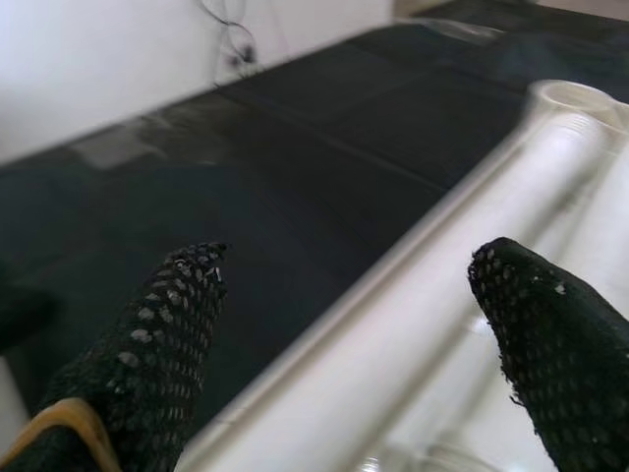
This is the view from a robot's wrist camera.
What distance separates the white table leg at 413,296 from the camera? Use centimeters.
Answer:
That's 16.5 cm.
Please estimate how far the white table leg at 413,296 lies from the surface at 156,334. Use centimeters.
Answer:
Just about 12.0 cm.
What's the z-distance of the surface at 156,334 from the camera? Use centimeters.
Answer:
6.5 cm.
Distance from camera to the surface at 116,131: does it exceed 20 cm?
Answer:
Yes.
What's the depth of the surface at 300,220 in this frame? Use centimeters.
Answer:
The surface at 300,220 sits about 25.6 cm away.
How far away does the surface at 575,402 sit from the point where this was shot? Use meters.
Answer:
Looks like 0.065 m.
